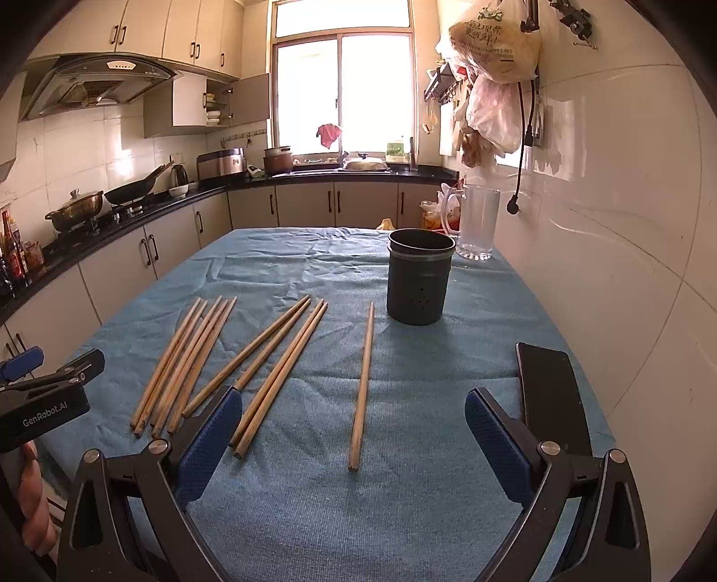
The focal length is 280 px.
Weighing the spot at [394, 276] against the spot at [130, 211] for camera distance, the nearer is the spot at [394, 276].
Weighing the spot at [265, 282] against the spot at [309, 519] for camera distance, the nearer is the spot at [309, 519].
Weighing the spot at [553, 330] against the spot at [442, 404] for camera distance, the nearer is the spot at [442, 404].
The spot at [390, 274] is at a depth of 12.8 in.
